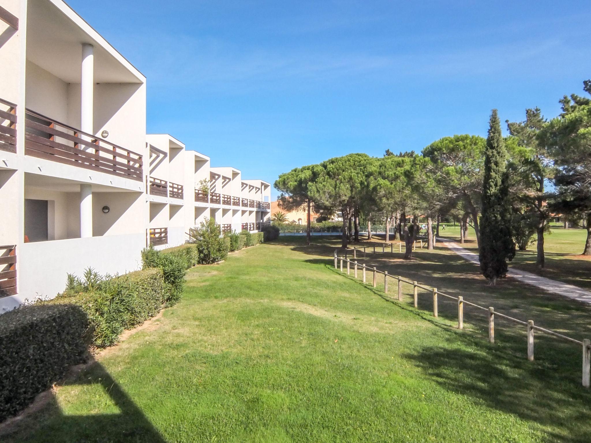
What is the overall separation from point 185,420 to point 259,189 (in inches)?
1774

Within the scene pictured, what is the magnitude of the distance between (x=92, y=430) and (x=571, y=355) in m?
8.65

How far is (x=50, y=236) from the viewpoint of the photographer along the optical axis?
11164mm

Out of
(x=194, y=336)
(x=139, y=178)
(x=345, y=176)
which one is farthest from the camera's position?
(x=345, y=176)

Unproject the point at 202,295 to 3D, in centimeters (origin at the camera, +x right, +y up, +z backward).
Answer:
(-308, -244, -1234)

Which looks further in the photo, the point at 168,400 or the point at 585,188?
the point at 585,188

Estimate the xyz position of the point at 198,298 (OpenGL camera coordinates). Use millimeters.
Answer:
(-3099, -2454, -11930)

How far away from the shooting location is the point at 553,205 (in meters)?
18.0

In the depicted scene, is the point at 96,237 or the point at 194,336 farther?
the point at 96,237

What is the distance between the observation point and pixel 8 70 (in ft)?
21.3

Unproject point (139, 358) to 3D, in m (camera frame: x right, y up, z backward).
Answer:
(-2.70, -2.37, -6.46)

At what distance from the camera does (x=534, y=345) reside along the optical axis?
8234 mm

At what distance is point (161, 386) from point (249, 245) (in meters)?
30.0

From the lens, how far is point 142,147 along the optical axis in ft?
39.8

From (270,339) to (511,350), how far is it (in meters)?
5.04

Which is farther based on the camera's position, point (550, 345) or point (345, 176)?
point (345, 176)

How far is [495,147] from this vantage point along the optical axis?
15.9m

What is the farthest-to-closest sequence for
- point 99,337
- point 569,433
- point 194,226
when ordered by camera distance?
point 194,226, point 99,337, point 569,433

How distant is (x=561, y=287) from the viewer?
15484 millimetres

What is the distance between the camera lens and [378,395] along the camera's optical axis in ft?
17.3

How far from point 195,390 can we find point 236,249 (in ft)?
81.2

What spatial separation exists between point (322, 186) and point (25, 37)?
88.9ft

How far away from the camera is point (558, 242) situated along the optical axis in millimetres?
39750
